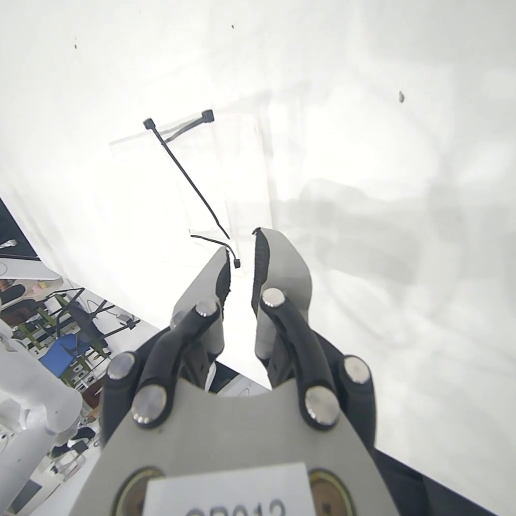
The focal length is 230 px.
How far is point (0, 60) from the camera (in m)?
0.25
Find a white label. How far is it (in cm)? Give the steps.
Position in the image: (273, 495)
Edges: (146, 494), (310, 494)
Apparent span = 310 - 146 = 164 px
Actual span: about 3.2 cm
Distance from the camera = focal length * actual span / apparent span = 230 * 3.2 / 164 = 4.5 cm
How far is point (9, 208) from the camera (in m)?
0.52
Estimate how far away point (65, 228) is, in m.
0.40
